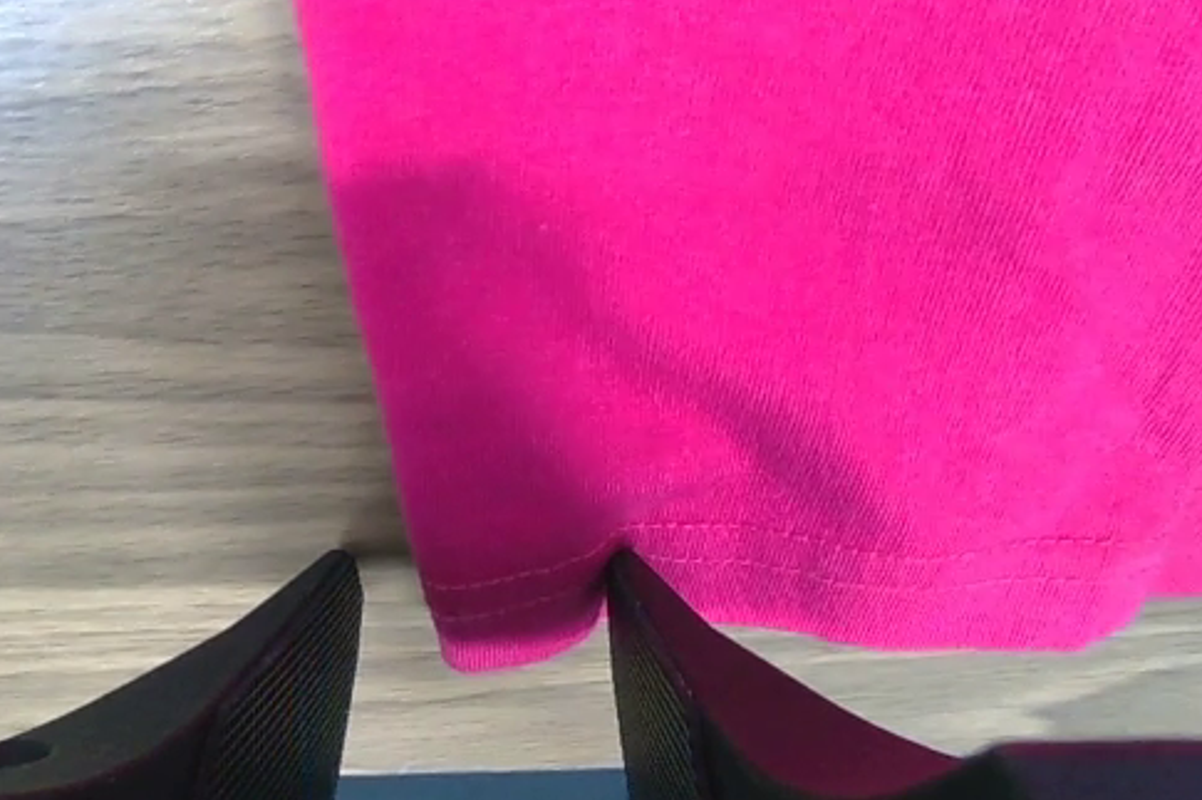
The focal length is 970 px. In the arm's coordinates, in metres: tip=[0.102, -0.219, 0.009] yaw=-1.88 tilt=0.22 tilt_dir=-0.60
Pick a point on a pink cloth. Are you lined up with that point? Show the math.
Pink cloth: pixel (821, 214)
Where the gripper would land: (479, 562)
Gap right in the picture ≈ 0.043 m
Gap up in the picture ≈ 0.055 m
Picture right, in the arm's axes = (cos(yaw), sin(yaw)) = (cos(-1.88), sin(-1.88)) = (-0.304, -0.953)
Picture up, in the arm's axes = (-sin(yaw), cos(yaw)) = (0.953, -0.304)
Move = gap right × picture right + gap up × picture up = 0.043 × (-0.304, -0.953) + 0.055 × (0.953, -0.304) = (0.039, -0.058) m
New position = tip + move = (0.102, -0.219) + (0.039, -0.058) = (0.141, -0.277) m
Distance to move = √(0.039² + (-0.058)²) = 0.070 m
Lined up (within 0.02 m)? 0.070 ≥ 0.02, so no
